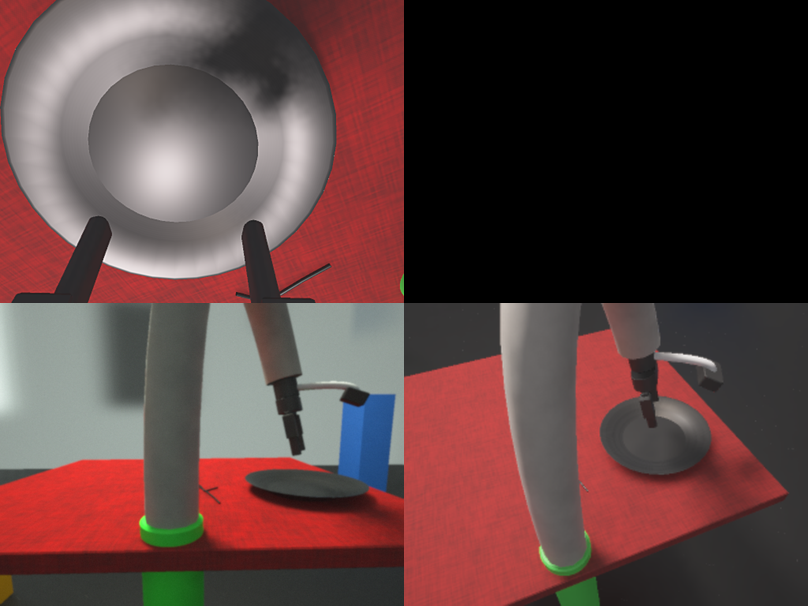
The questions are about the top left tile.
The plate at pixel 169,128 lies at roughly 190 mm from the camera.
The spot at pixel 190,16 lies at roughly 149 mm from the camera.
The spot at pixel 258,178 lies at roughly 206 mm from the camera.
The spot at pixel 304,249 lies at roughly 246 mm from the camera.
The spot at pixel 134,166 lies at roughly 204 mm from the camera.
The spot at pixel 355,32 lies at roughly 166 mm from the camera.
